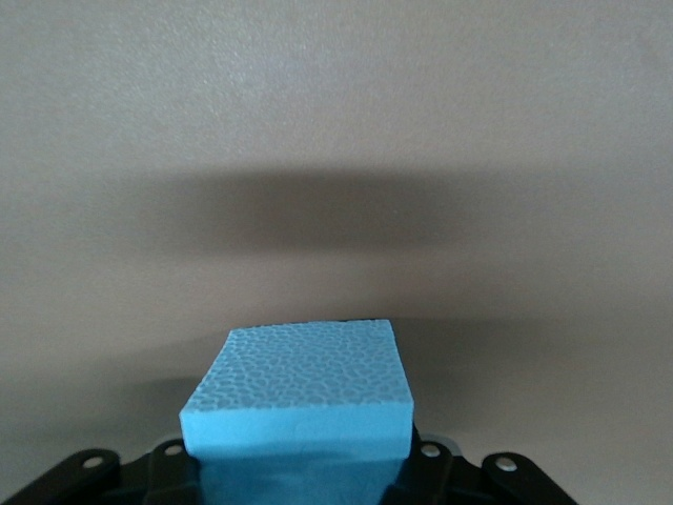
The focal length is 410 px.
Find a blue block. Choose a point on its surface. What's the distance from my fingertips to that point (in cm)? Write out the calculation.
Where the fingertips would meet: pixel (314, 411), depth ≈ 16.4 cm
Blue block: pixel (313, 389), depth ≈ 10.9 cm
Ahead = object depth - fingertip depth = 10.9 - 16.4 = -5.5 cm
Right of the fingertips ≈ 0.3 cm
Down from the fingertips ≈ -2.7 cm
Straight-line distance = √(ahead² + right² + down²) = √((-5.5)² + 0.3² + (-2.7)²) = 6.1 cm
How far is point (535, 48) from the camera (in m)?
0.135
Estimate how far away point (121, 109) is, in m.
0.129
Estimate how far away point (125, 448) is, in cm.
16.9
